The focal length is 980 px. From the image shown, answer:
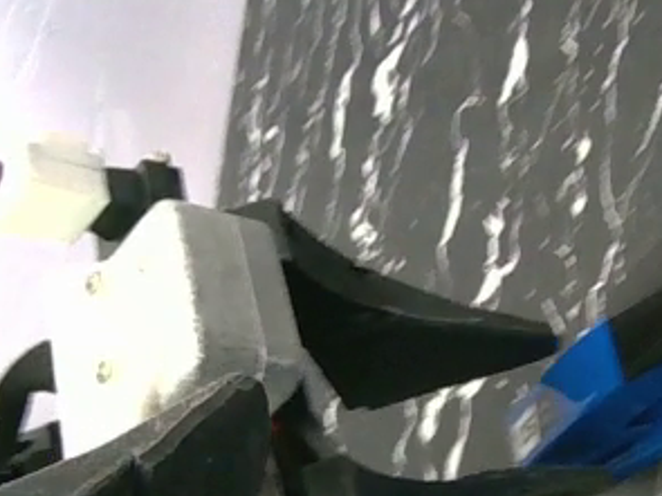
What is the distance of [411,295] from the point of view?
30.1cm

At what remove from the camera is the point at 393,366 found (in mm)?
314

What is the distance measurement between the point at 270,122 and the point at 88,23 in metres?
0.173

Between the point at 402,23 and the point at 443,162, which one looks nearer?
the point at 443,162

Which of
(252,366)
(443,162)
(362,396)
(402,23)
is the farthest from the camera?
(402,23)

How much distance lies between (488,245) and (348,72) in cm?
20.2

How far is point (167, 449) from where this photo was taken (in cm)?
11.6

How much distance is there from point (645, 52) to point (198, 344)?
0.772ft

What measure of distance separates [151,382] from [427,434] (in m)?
0.275

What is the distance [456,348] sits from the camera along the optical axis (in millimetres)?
313

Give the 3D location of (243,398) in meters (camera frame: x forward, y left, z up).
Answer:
(0.141, 0.011, -0.021)

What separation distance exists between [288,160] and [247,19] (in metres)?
0.168

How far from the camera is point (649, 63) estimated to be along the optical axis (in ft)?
1.131

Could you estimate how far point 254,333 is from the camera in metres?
0.192

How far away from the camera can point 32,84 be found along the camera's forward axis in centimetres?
75.5

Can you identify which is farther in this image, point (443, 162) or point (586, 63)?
point (443, 162)

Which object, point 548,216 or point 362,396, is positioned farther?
point 548,216

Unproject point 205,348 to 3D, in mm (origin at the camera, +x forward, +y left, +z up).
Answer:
(182, 21, -18)

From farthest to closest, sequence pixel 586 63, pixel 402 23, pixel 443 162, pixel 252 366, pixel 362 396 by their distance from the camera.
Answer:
pixel 402 23 > pixel 443 162 > pixel 586 63 > pixel 362 396 > pixel 252 366

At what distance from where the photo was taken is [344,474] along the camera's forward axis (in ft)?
0.751

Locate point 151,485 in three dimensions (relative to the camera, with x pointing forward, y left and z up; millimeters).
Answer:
(108, 18, -25)

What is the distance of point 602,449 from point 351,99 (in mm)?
322

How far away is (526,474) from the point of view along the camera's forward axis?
27.9cm
